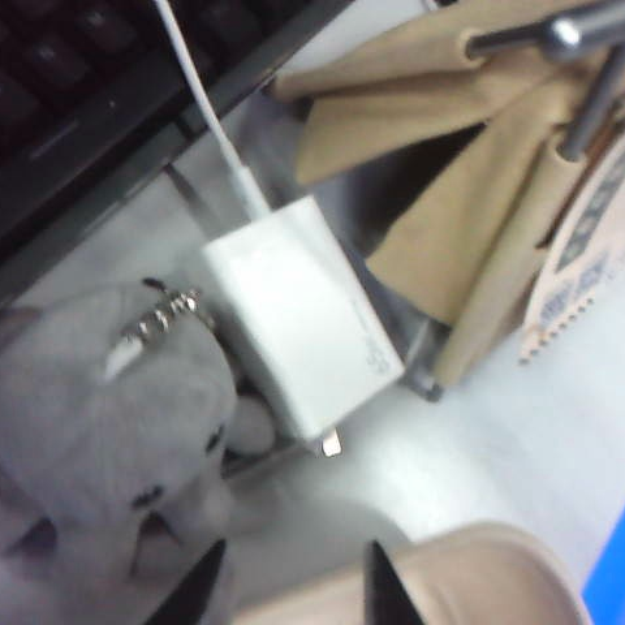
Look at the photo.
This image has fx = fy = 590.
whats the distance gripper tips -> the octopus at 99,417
6.0 centimetres.
